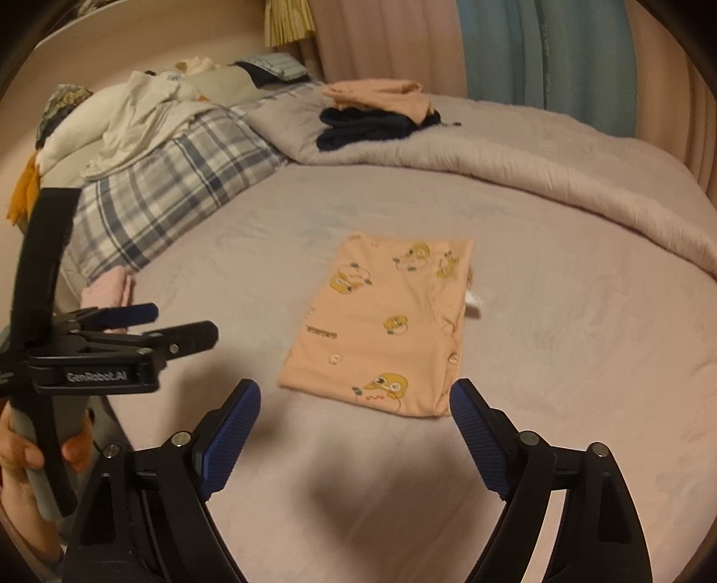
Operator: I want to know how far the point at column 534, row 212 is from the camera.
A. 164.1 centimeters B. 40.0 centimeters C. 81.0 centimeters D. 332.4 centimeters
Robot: B.
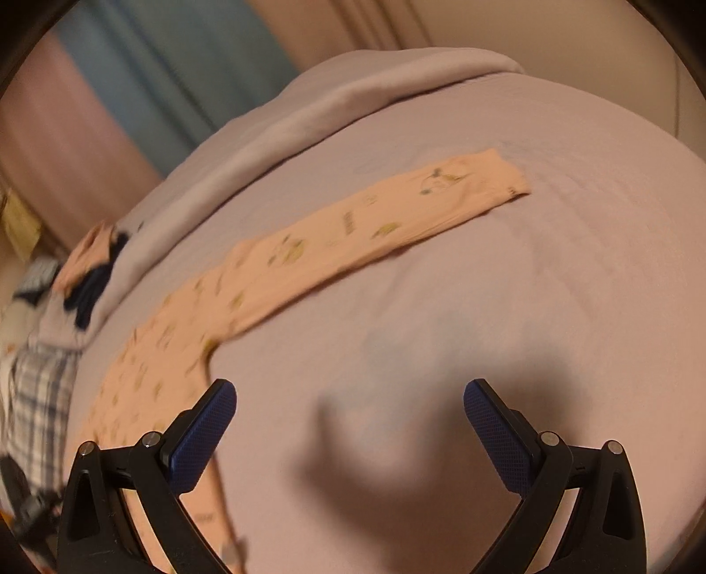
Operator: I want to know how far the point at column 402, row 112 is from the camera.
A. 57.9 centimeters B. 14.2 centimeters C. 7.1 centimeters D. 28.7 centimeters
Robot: D.
